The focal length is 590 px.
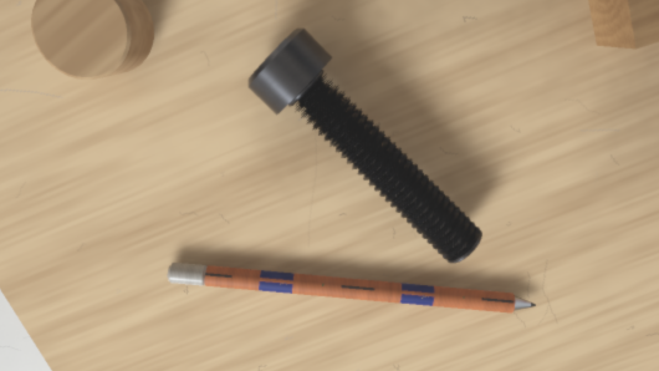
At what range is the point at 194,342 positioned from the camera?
0.221 meters

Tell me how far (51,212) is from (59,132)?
2.9cm

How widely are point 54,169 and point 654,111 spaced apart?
205mm

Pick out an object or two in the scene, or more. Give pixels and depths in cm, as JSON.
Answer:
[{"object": "cylinder", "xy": [91, 28], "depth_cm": 16.9}, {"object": "cube", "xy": [653, 8], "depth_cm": 16.0}, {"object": "pen", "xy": [346, 288], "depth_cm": 20.6}, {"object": "bolt", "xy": [362, 143], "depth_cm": 18.0}]

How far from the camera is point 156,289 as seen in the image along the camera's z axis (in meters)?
0.215

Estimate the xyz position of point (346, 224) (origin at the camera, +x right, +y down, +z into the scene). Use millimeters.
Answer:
(6, 14, 207)

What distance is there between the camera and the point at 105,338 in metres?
0.221

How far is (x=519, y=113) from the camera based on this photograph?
0.196m

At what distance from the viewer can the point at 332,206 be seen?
20.5cm

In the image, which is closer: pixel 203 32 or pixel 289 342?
pixel 203 32

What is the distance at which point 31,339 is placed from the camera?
0.733ft

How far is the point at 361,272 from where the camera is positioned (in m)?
0.212

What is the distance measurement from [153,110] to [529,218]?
0.442ft

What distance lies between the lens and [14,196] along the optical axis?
0.679ft

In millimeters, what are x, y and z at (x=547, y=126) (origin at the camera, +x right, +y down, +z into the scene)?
(74, -20, 196)

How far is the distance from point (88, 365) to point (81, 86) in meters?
0.105

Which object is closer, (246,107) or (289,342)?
(246,107)
